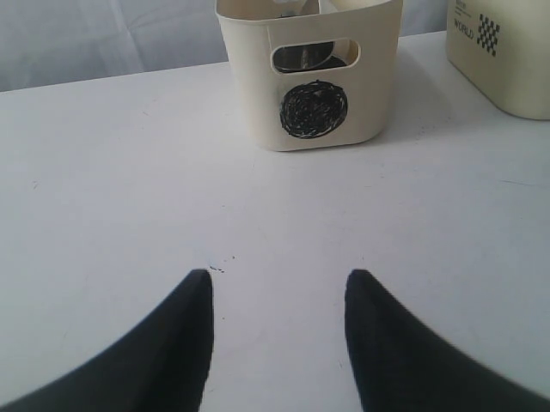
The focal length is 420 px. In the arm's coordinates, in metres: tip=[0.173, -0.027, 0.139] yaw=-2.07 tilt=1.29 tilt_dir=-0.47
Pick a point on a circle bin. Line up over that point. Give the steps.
Circle bin: at (309, 78)
Where the gripper would land: below the picture
Offset right in the picture ≈ 0.025 m
Offset up in the picture ≈ 0.269 m
Picture right, in the arm's axes = (cos(yaw), sin(yaw)) = (cos(-2.07), sin(-2.07)) = (-0.479, -0.878)
Picture up, in the arm's axes = (-sin(yaw), cos(yaw)) = (0.878, -0.479)
Move = offset right * picture right + offset up * picture up = 0.025 * (-0.479, -0.878) + 0.269 * (0.878, -0.479) = (0.224, -0.151) m
Target = tip + move = (0.173, -0.027) + (0.224, -0.151) = (0.397, -0.178) m
Distance to move = sqrt(0.224^2 + (-0.151)^2) = 0.270 m
Lined up to begin with (within 0.02 m)? 0.270 >= 0.02, so no
